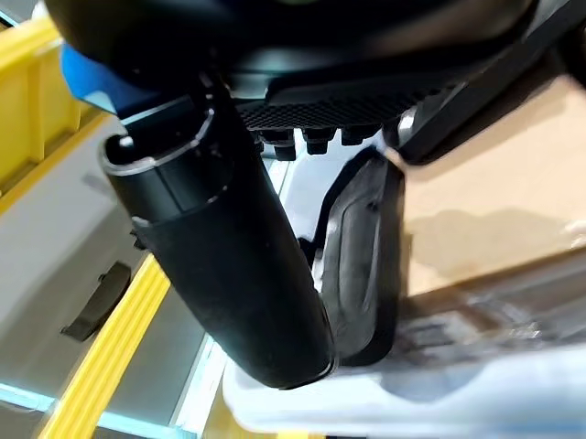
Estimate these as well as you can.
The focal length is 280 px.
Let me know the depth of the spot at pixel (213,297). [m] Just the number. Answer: 0.062
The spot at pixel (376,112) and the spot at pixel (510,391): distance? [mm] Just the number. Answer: 117
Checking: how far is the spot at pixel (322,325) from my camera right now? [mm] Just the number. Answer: 84
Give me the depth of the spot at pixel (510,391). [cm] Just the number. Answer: 10.5
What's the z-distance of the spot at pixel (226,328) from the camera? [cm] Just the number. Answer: 6.7
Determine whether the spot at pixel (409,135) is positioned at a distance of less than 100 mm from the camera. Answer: No.
